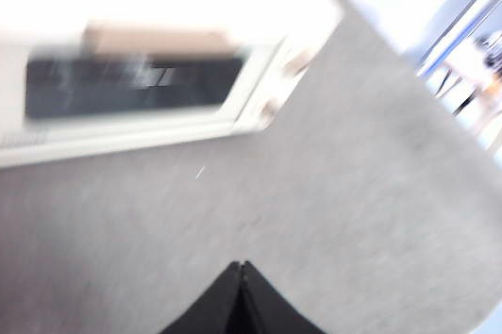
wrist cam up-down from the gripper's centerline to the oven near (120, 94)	0.4 inches up
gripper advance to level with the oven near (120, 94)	13.1 inches
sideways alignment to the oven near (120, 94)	4.8 inches left
